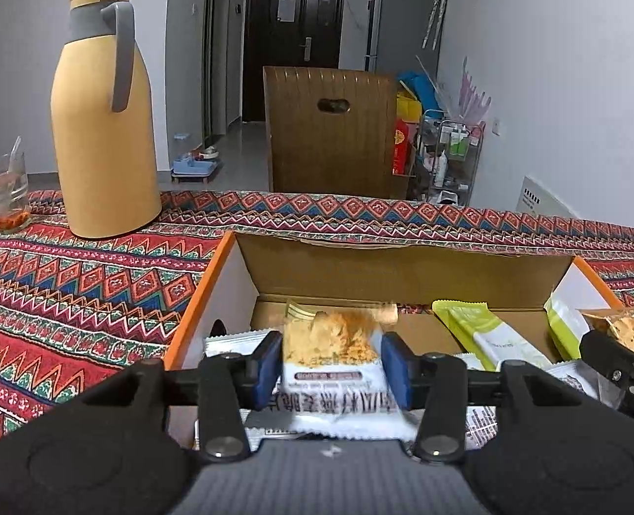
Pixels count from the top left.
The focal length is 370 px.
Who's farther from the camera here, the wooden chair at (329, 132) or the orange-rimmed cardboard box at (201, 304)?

The wooden chair is the more distant one.

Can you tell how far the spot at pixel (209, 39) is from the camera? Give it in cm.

About 305 centimetres from the camera.

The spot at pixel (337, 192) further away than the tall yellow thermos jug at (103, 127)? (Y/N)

Y.

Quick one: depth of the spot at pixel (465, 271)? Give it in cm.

Depth: 31 centimetres.

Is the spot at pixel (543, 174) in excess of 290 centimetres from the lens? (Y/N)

N.

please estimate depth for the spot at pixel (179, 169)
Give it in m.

Looks like 2.56 metres.

